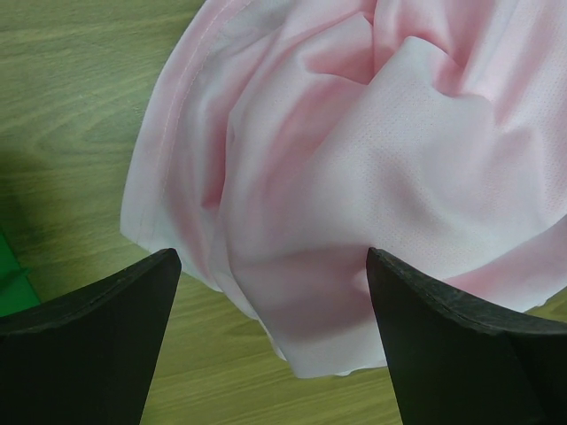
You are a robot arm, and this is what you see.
**Question:** Based on this wrist cam shot, is the pink cloth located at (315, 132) left of where the TCP is now? Yes or no?
**Answer:** No.

**Question:** How much farther forward along the approach axis is the pink cloth than the fingertips?
**Answer:** Estimated 35 mm.

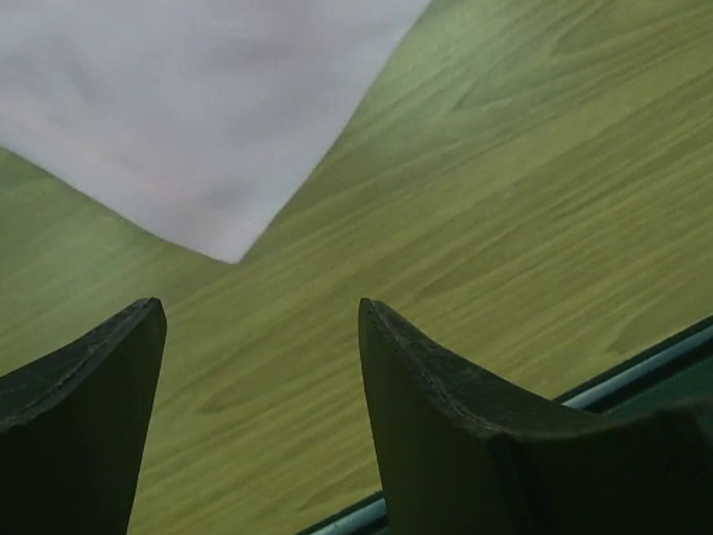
**Question:** Based on this wrist cam shot, is the pink cloth located at (175, 57) left of where the TCP is now? Yes or no?
**Answer:** Yes.

**Question:** How much farther forward along the approach axis is the pink cloth located at (175, 57) than the fingertips?
**Answer:** Estimated 90 mm.

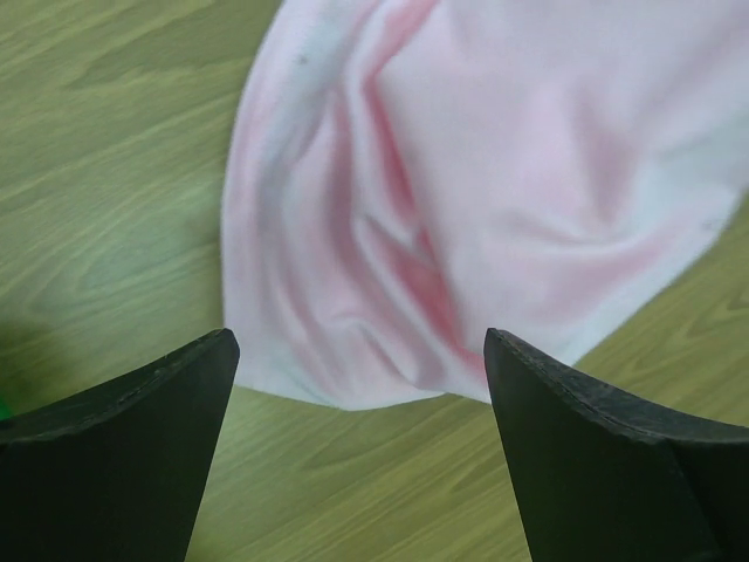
**Question:** Based on this wrist cam shot, is the pink cloth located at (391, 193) left of where the TCP is now? Yes or no?
**Answer:** No.

**Question:** How much farther forward along the approach axis is the pink cloth than the fingertips?
**Answer:** Estimated 98 mm.

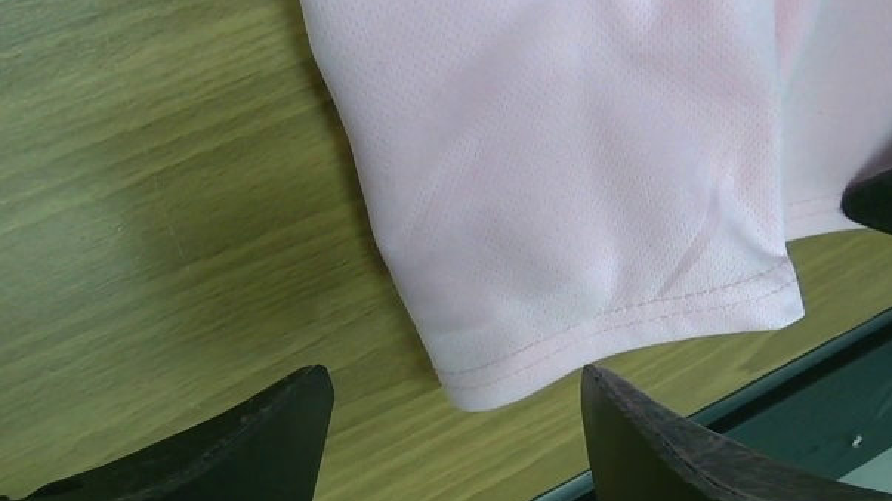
**Question:** Based on this wrist cam shot, is the pink cloth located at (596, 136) left of where the TCP is now? Yes or no?
**Answer:** No.

**Question:** How much farther forward along the approach axis is the pink cloth than the fingertips?
**Answer:** Estimated 53 mm.

